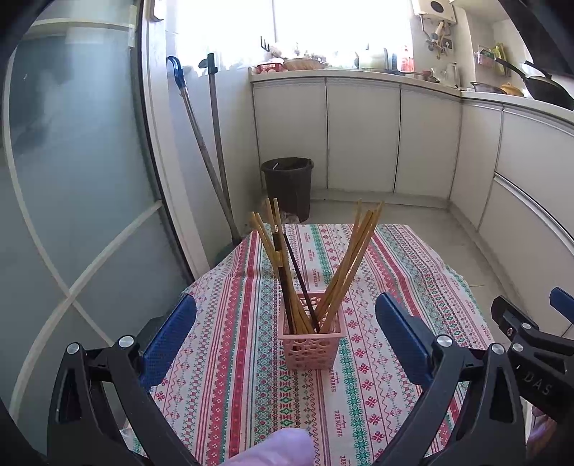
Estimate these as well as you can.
In terms of distance from the camera, is the pink basket located at column 305, row 351 closer or farther than the dark bin located at column 287, row 177?
closer
which way does the dark bin located at column 287, row 177 move in the image to get to the pink basket located at column 305, row 351, up or down?
down
Does the dark bin located at column 287, row 177 come in narrower than 530 millimeters?
Yes.
